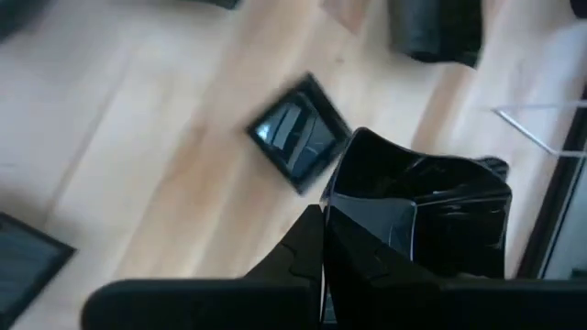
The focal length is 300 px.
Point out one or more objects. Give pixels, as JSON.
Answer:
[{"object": "square plate", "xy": [431, 211]}]

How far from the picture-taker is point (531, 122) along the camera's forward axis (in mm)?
334

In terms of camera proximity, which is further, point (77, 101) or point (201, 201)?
point (201, 201)

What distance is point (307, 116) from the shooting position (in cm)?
21.6

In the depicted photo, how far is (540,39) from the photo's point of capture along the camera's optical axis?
0.33m

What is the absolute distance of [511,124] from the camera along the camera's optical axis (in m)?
0.32

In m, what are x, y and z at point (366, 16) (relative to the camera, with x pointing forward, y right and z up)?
(0.235, 0.058, 0.120)

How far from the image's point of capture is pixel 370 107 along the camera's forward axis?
0.24 metres

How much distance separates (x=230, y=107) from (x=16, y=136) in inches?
4.58

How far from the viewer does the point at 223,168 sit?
0.666ft

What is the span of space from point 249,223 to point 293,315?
18.2 cm

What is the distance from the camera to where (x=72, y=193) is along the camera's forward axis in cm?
17.0

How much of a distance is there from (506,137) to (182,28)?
1.097ft

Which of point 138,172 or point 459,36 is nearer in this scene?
point 138,172

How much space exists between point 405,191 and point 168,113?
0.15m

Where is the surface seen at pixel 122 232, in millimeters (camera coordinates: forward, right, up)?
(182, -106, -41)

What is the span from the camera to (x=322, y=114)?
0.718 feet

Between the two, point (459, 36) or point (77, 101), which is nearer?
point (77, 101)
